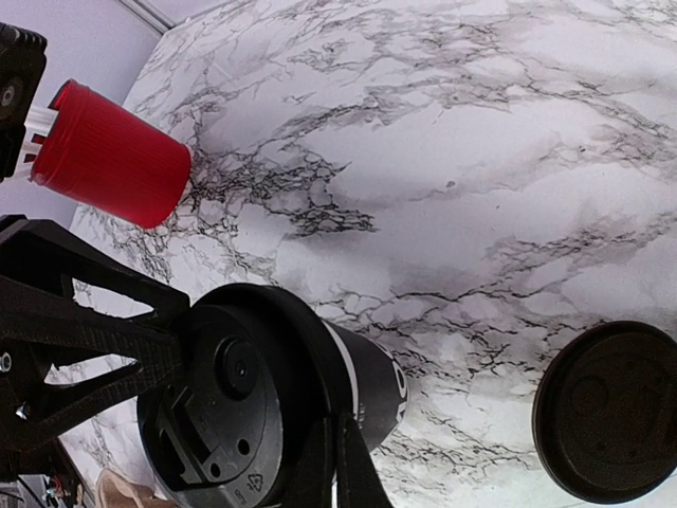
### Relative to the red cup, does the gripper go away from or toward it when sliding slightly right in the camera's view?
Away from

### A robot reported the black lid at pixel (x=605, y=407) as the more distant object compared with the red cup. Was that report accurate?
No

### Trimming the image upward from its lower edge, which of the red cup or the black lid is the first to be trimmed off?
The black lid

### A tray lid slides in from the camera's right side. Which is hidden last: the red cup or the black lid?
The red cup

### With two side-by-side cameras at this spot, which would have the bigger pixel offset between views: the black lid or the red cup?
The black lid

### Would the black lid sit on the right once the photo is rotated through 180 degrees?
No

